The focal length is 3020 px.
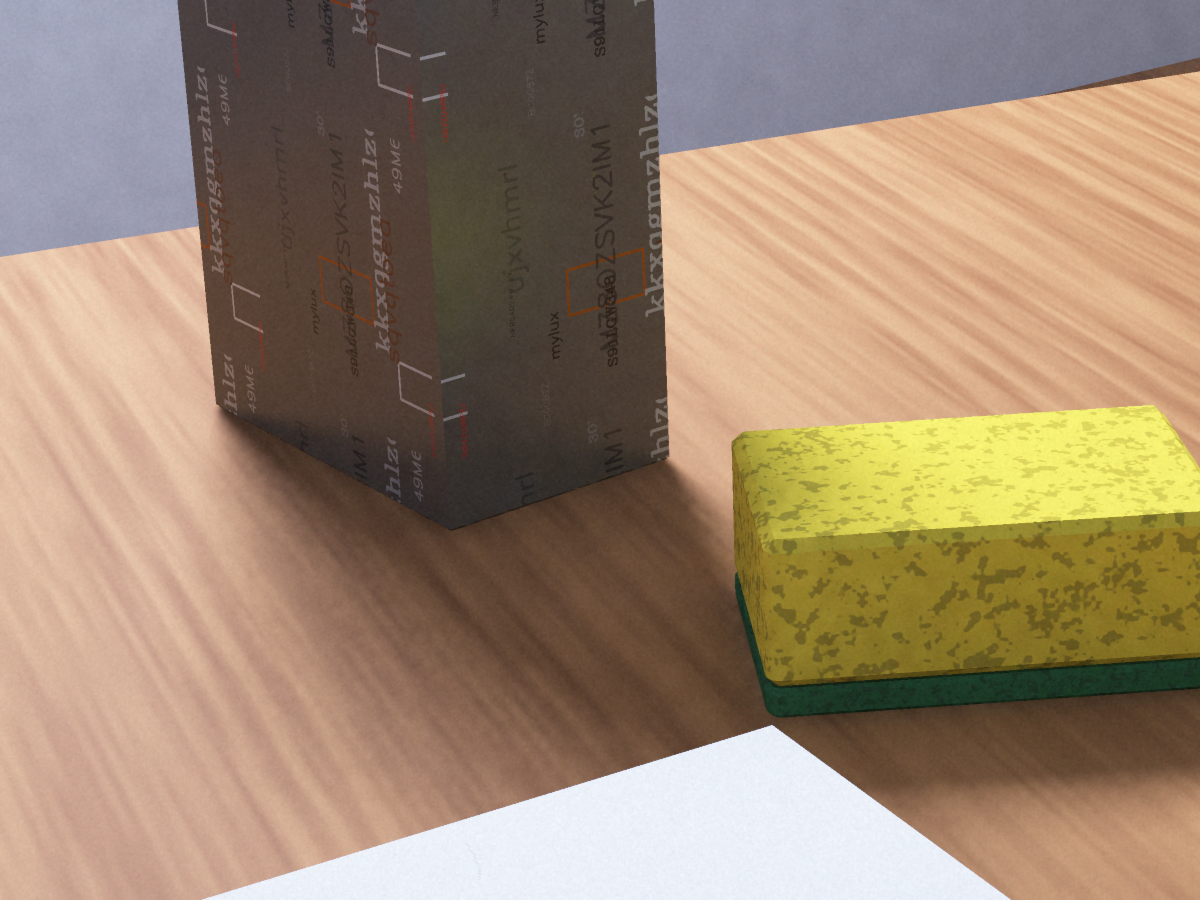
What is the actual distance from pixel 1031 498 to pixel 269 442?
0.205 meters

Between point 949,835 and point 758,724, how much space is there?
0.052m

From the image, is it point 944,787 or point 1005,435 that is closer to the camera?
point 944,787

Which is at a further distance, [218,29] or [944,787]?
[218,29]

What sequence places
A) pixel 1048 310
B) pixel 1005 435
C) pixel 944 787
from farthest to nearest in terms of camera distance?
pixel 1048 310
pixel 1005 435
pixel 944 787

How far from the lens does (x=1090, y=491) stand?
1.820 feet

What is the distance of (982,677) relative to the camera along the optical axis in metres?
0.553

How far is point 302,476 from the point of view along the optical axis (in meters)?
0.668

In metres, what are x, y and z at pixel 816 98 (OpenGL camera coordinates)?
(0.290, 0.471, -4.046)

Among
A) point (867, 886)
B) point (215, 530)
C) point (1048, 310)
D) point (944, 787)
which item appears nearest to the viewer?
point (867, 886)

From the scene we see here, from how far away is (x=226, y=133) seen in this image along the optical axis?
66.9cm

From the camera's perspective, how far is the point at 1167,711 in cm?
55.0

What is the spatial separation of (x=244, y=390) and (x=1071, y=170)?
27.4 centimetres

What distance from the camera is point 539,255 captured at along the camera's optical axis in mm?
629

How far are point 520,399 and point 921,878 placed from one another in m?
0.228

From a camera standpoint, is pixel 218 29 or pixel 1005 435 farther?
pixel 218 29

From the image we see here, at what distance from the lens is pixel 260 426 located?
693mm

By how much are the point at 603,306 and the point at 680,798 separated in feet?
0.680

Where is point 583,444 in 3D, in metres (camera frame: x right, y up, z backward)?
(-0.004, 0.001, -0.652)

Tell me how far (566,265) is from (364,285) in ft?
0.141

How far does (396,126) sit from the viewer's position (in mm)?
611

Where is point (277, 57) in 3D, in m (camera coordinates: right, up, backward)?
(-0.069, 0.084, -0.642)

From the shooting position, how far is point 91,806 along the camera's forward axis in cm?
53.3
